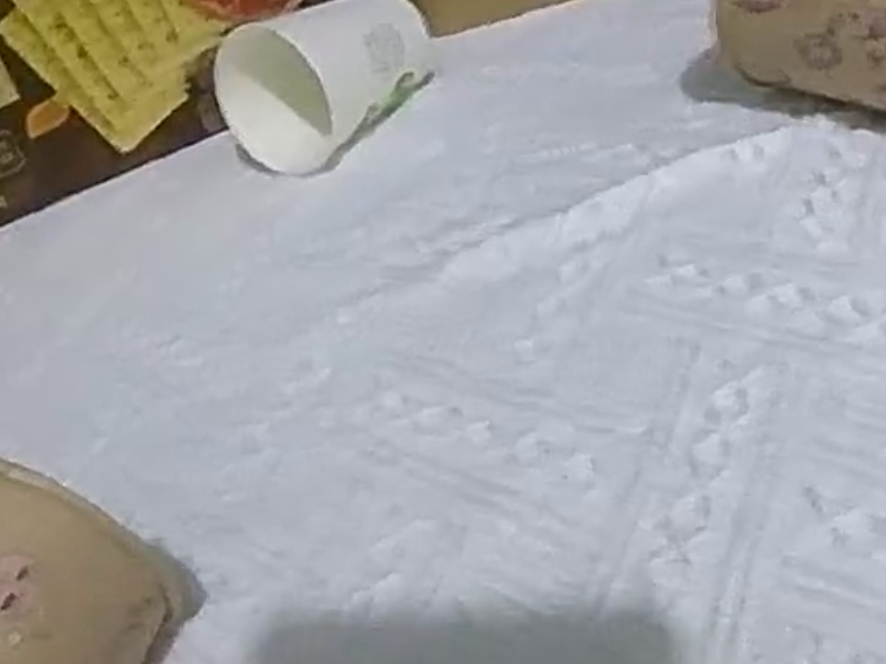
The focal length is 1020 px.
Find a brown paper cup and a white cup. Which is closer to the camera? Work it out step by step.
Brown paper cup: pixel (19, 603), depth: about 19.7 cm
White cup: pixel (303, 81), depth: about 42.1 cm
Compare the depths: 19.7 < 42.1
Closer: brown paper cup
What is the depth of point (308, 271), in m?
0.36
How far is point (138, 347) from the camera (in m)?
0.36
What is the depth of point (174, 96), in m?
0.50
